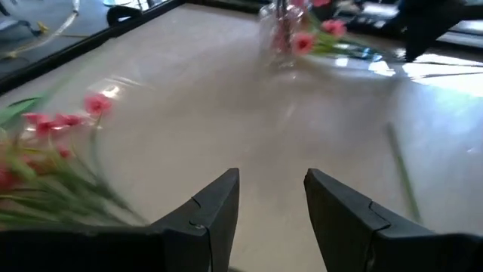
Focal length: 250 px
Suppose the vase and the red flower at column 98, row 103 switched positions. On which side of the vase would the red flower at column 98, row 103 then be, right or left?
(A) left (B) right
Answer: B
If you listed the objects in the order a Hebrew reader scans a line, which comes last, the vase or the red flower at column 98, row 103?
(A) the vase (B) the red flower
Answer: B
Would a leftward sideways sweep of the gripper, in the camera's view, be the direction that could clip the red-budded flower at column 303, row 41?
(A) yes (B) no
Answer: B
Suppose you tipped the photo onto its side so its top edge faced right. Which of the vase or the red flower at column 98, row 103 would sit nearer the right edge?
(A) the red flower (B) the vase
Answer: B
